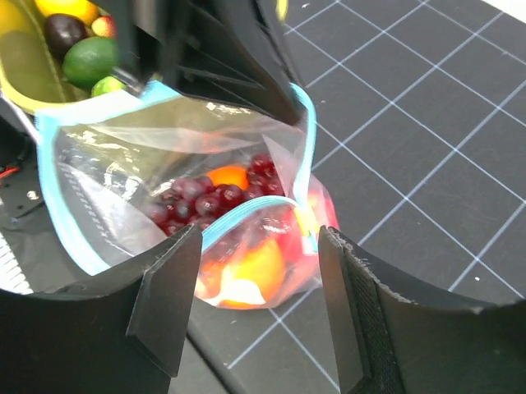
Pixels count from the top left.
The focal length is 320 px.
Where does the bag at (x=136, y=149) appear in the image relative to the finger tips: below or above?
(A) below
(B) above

(B)

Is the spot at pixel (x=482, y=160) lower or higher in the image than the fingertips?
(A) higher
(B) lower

(A)

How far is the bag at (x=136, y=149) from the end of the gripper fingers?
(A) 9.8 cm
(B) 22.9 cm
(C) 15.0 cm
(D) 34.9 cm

(C)

